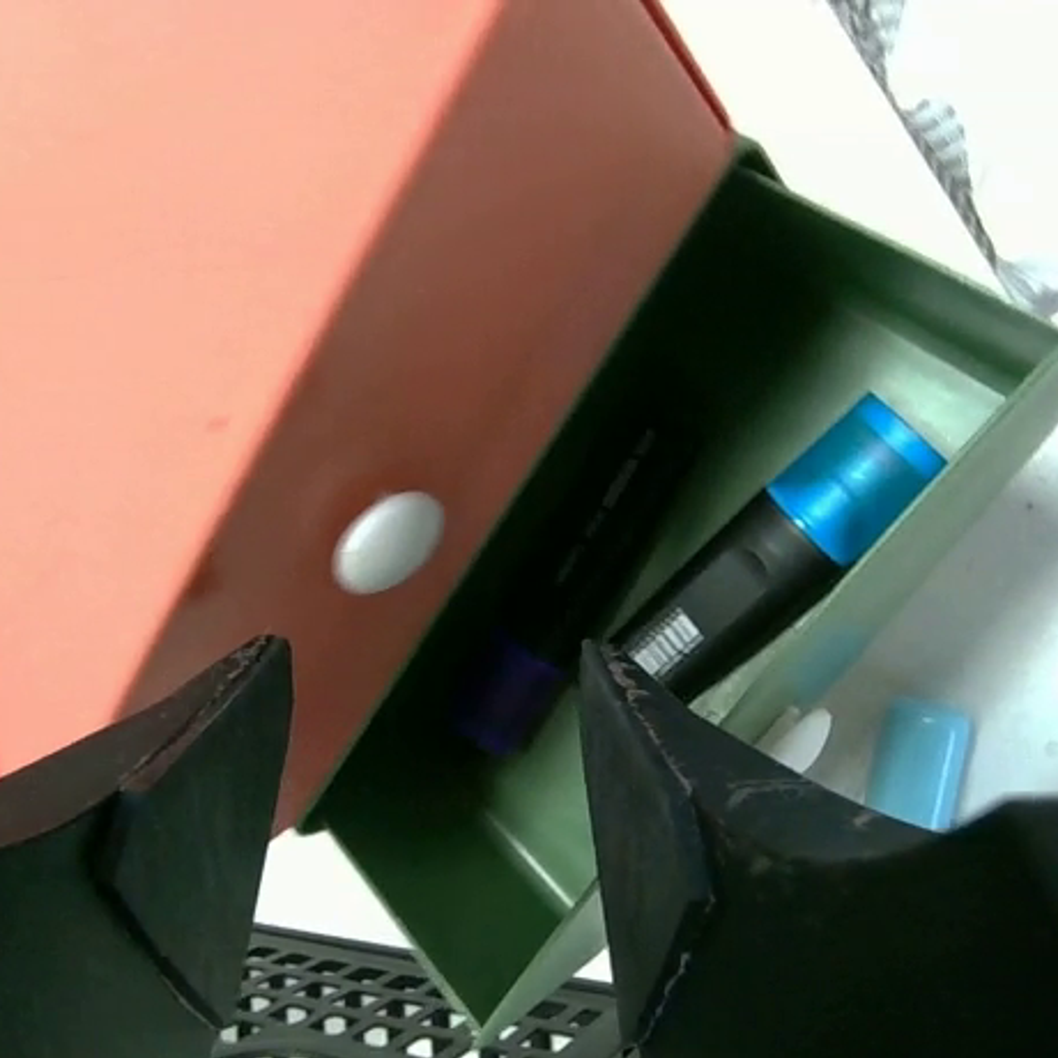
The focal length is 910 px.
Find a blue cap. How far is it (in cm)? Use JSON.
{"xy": [865, 470], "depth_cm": 20.1}
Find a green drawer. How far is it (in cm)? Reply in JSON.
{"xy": [785, 311], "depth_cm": 22.1}
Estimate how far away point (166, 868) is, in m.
0.087
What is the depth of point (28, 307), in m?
0.170
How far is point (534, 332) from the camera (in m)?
0.156
